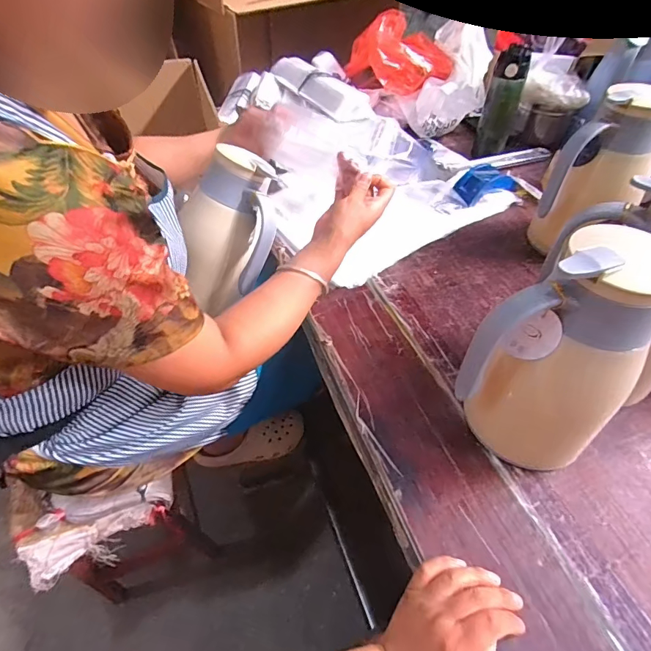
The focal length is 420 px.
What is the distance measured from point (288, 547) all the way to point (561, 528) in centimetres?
75.1

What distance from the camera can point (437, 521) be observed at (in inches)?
17.29

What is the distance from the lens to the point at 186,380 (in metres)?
0.442

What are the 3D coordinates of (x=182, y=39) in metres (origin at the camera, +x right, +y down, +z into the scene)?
(-0.480, -0.956, 1.408)

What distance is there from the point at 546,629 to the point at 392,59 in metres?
1.037

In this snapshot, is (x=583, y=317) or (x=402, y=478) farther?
(x=402, y=478)

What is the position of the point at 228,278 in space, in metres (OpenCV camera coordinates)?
(-0.146, -0.071, 0.632)

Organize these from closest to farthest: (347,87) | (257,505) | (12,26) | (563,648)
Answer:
(12,26), (563,648), (347,87), (257,505)

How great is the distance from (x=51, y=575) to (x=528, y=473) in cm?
70.4

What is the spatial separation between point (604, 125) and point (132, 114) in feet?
3.497

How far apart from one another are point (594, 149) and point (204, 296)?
1.971 feet

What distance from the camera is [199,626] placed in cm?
93.7

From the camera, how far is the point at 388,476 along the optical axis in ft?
1.536

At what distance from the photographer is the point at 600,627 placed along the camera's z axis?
0.375 meters

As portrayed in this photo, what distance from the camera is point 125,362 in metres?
0.399

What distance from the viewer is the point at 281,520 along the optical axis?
104.7 centimetres

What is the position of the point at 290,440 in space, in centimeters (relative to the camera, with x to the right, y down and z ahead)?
(-8.3, 27.3, 100.0)

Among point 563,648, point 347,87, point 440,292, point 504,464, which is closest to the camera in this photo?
point 563,648

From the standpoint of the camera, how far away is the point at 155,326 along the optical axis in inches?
15.46

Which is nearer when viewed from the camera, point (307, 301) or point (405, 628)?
point (405, 628)

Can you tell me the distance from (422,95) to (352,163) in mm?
548

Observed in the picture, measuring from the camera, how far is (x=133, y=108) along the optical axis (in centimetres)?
109.0

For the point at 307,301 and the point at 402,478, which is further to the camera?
the point at 307,301
